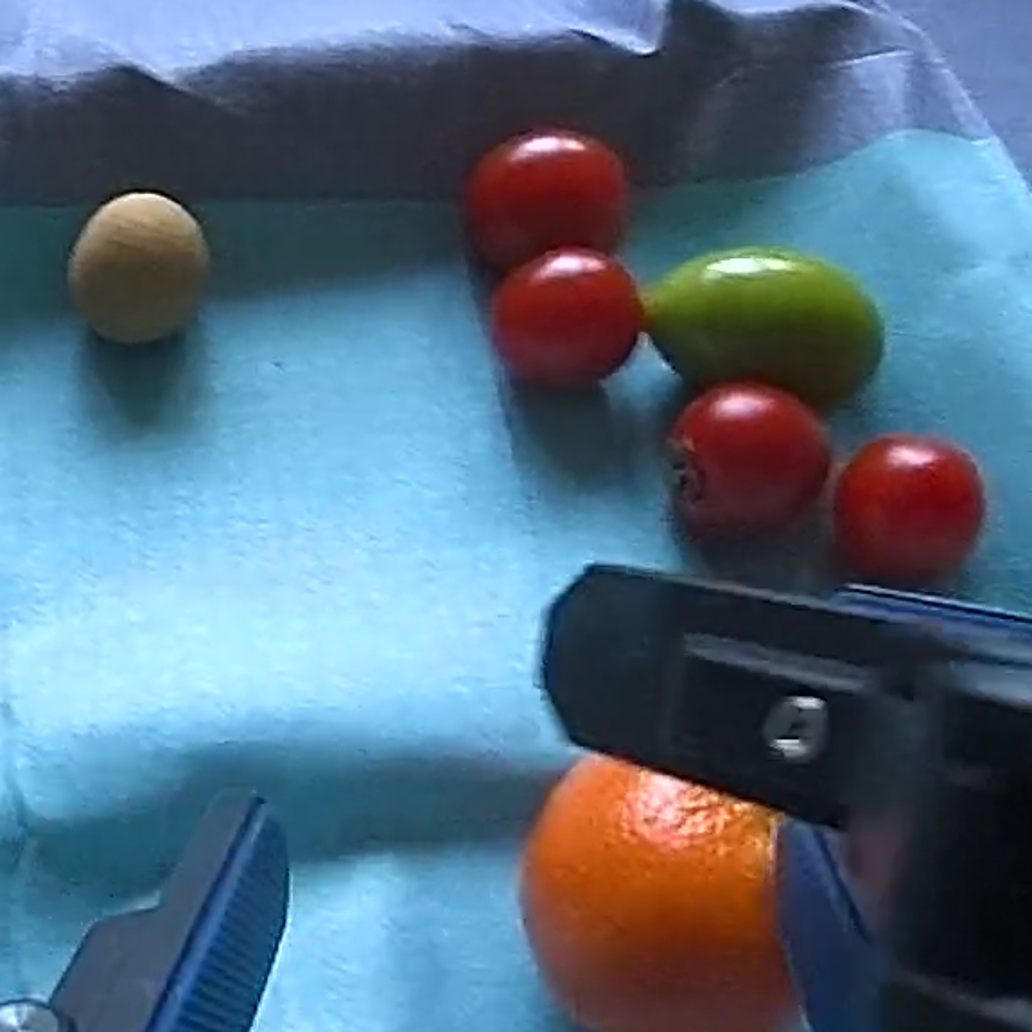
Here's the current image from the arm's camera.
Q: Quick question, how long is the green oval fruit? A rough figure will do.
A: 5 cm
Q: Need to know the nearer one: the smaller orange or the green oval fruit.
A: the smaller orange
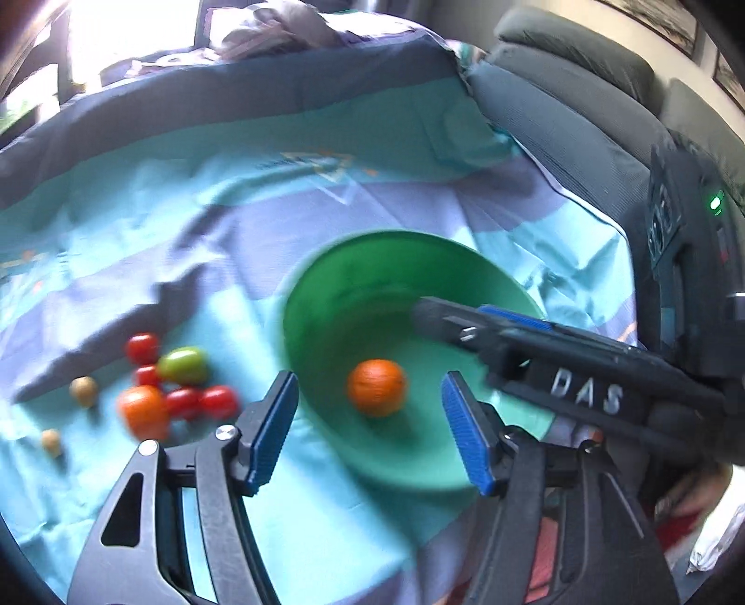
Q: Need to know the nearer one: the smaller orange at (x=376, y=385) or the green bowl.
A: the smaller orange
